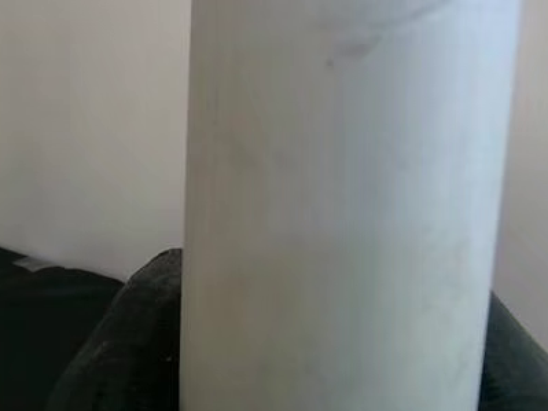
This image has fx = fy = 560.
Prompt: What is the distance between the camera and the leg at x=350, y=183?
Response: Approx. 0.054 meters.

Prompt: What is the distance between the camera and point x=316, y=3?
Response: Approx. 0.053 meters.

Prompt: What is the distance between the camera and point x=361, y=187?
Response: Approx. 0.054 meters.

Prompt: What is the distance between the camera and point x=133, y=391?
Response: Approx. 0.061 meters.

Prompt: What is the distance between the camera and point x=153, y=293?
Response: Approx. 0.073 meters.

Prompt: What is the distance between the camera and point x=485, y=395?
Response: Approx. 0.063 meters.

